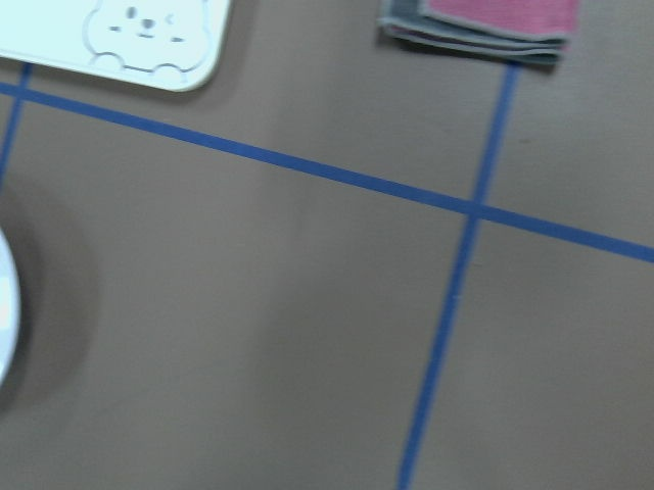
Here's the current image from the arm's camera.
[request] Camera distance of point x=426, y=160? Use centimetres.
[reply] Approx. 34.8 centimetres
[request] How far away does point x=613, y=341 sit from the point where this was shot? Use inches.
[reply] Approx. 12.6 inches
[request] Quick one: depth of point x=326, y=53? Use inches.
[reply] Approx. 14.4 inches
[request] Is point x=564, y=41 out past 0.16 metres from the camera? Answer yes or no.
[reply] Yes
